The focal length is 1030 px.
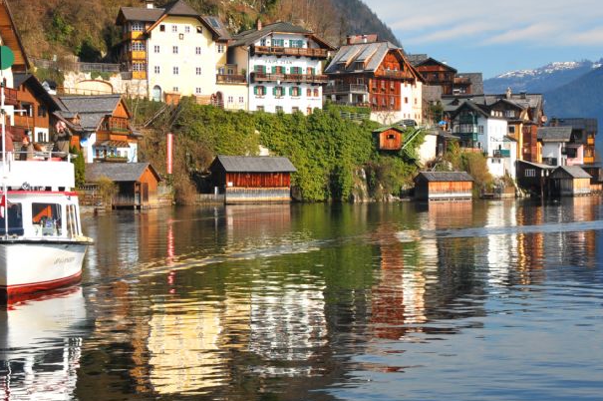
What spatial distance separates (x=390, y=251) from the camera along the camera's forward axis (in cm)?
6222

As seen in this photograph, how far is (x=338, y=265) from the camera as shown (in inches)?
2118

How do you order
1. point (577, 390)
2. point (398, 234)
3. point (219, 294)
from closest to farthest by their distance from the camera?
point (577, 390) < point (219, 294) < point (398, 234)

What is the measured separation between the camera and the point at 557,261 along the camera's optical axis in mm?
56664

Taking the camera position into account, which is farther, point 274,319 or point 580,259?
point 580,259

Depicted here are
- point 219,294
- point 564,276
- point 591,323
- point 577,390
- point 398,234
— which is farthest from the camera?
point 398,234

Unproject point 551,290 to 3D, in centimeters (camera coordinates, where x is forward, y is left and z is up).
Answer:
(4384, -1051, -379)

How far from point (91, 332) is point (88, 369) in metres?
5.67

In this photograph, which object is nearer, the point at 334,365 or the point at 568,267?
the point at 334,365

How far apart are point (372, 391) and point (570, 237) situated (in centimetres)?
5326

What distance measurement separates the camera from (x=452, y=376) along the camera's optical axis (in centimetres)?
2601

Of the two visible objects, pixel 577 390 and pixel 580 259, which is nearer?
pixel 577 390

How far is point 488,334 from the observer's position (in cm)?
3228

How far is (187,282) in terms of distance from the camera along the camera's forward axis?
45.5m

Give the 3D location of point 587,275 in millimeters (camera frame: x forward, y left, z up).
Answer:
(49554, -13576, -3569)

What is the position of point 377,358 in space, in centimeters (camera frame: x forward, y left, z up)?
(2833, -206, -432)

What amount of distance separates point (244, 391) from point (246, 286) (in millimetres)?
20191

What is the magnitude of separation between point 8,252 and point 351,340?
1410 cm

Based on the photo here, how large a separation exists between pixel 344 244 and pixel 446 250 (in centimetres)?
739

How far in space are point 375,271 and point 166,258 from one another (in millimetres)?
11952

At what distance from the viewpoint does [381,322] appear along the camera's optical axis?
34673 millimetres

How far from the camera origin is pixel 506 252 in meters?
62.1

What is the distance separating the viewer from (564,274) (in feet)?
164
